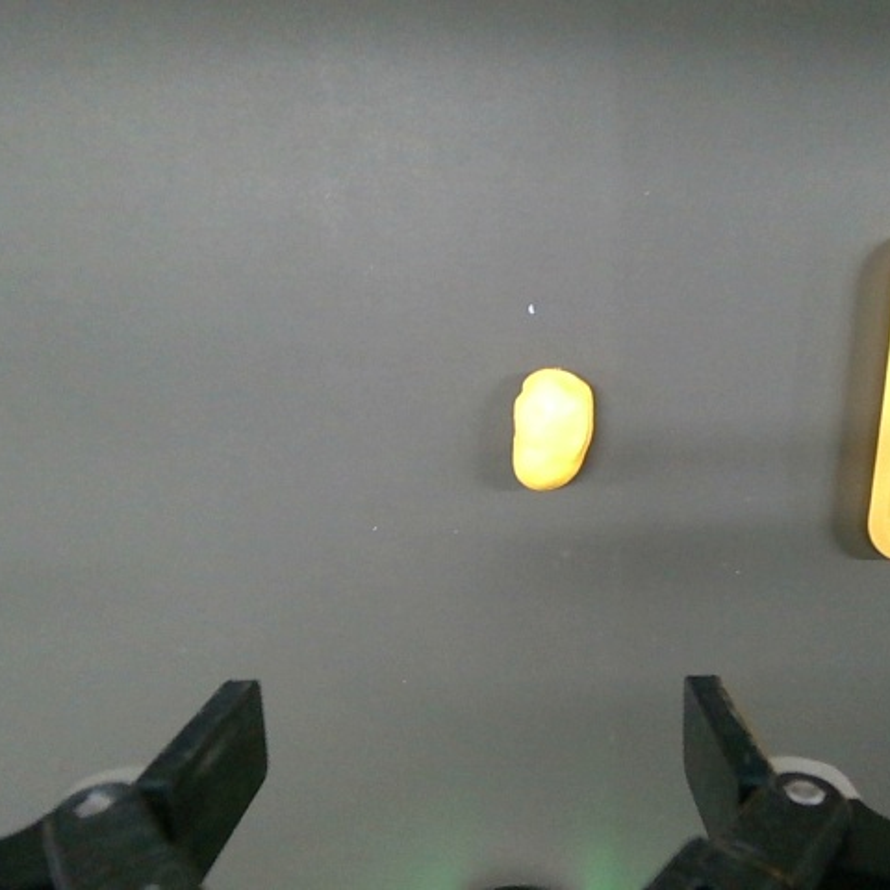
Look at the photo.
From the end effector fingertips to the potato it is 369 mm.
